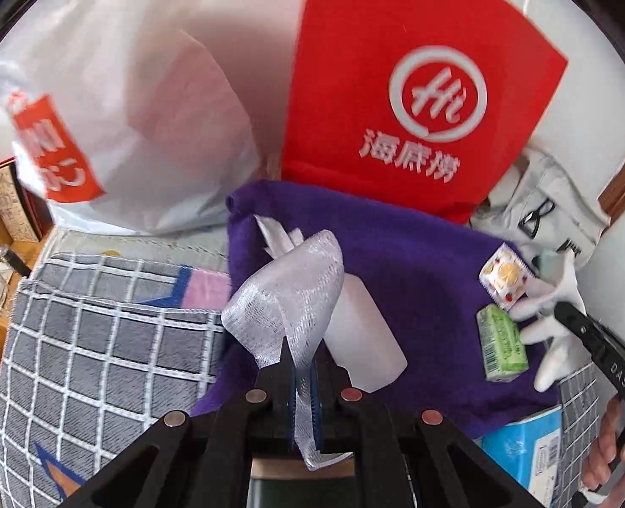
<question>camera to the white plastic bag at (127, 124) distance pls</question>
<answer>about 9.8cm</answer>
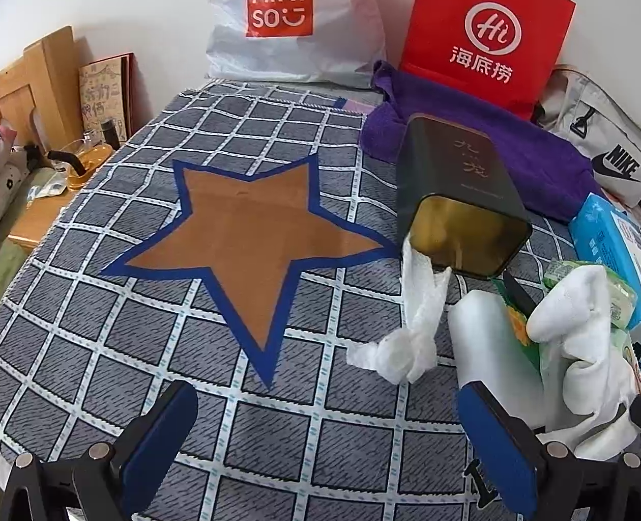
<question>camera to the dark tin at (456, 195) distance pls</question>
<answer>about 16.5cm</answer>
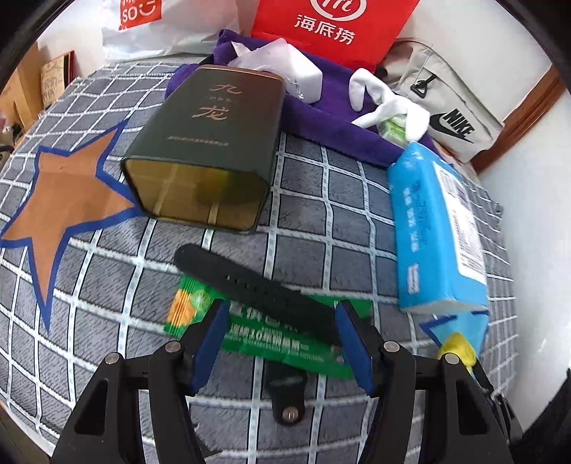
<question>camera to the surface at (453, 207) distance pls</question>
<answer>about 14.7cm</answer>
